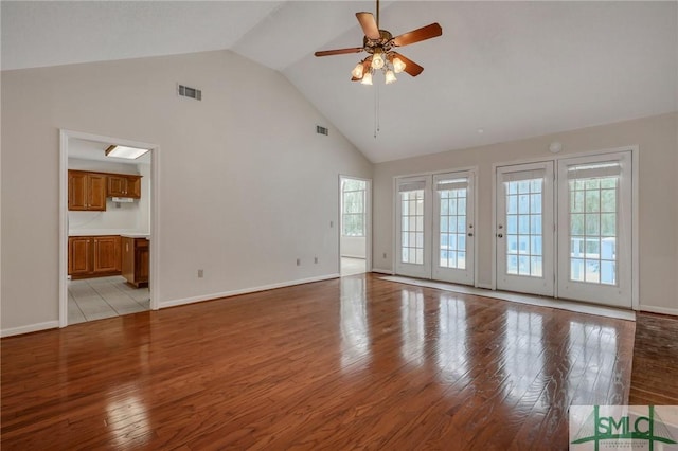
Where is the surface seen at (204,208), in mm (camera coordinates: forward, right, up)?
(4711, -2004, 261)

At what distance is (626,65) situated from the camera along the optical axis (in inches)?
144

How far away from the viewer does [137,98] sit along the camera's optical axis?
159 inches

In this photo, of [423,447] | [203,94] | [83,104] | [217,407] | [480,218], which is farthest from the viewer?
[480,218]

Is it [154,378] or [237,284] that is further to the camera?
[237,284]

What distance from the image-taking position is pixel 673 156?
4004 mm

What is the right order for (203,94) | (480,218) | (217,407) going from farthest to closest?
(480,218) → (203,94) → (217,407)

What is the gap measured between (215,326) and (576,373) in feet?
11.4

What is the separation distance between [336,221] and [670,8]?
17.1 feet

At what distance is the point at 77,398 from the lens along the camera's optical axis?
2.14m

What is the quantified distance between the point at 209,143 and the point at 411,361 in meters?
4.08

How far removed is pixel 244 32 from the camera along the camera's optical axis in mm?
4230

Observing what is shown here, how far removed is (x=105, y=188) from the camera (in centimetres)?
699

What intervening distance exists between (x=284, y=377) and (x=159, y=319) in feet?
7.53

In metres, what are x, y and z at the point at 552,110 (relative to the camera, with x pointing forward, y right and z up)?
(4.54, 3.08, 1.66)

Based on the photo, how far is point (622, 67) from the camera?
12.1 ft

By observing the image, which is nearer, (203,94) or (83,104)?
(83,104)

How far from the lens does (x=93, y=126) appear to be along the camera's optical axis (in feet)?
12.3

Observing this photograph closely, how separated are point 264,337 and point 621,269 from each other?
15.9ft

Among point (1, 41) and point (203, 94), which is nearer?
point (1, 41)

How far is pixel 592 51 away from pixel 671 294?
10.5 feet

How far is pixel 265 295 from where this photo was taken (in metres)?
5.10

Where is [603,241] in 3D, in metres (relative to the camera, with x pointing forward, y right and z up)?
(4.51, 3.78, -0.23)
